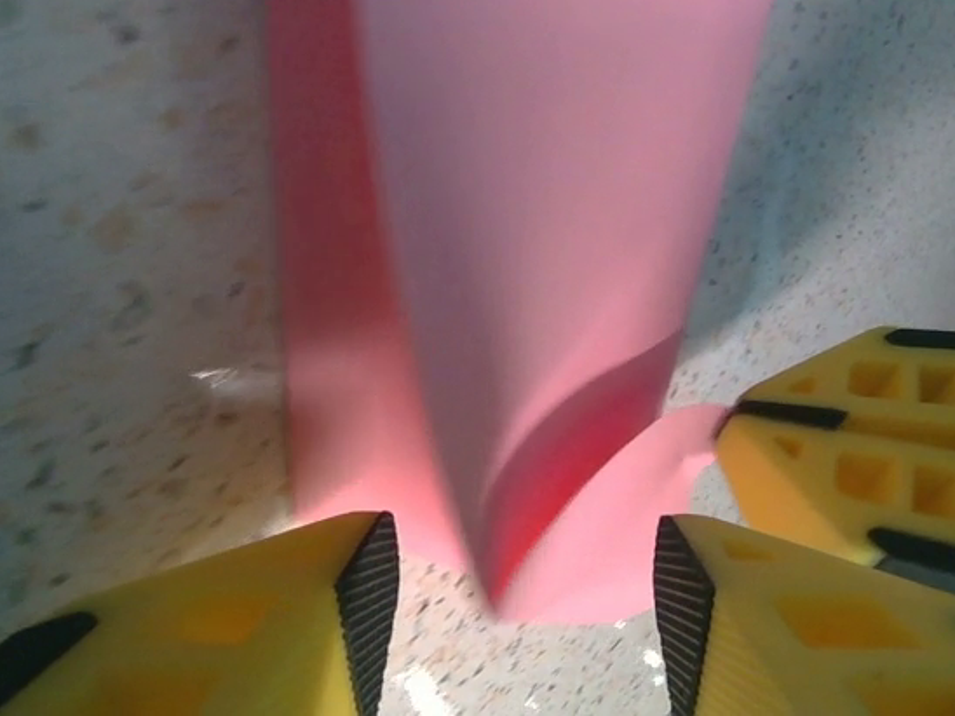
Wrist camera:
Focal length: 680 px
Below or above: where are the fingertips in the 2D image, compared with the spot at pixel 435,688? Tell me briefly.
In the 2D image, the fingertips are above the spot at pixel 435,688.
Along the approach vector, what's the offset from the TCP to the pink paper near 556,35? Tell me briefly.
Roughly 4.0 centimeters ahead of the tips.
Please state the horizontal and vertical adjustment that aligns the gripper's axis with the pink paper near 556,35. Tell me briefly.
0.4 centimeters to the right and 6.2 centimeters up, roughly.
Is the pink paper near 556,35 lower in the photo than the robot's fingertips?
No.
